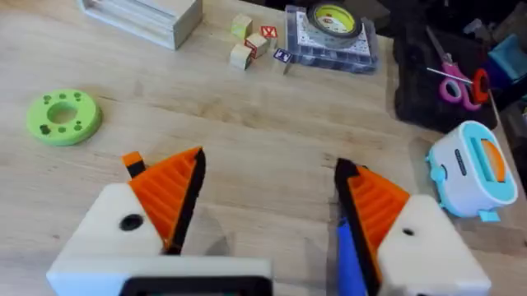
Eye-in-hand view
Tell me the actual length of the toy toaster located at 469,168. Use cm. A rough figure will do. My estimate is 14 cm.
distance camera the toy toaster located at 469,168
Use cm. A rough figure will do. 43 cm, roughly.
